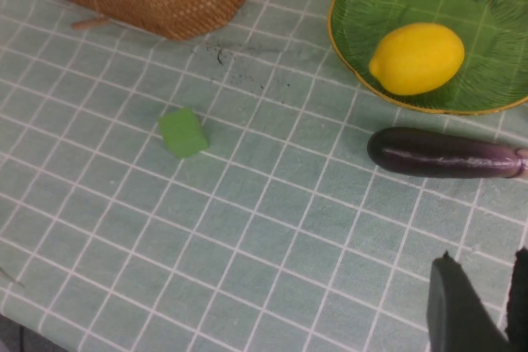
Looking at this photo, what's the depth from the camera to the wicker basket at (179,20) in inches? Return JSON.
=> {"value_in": 19.3}
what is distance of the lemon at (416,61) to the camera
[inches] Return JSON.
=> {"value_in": 15.4}
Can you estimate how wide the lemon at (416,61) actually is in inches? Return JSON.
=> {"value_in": 3.3}
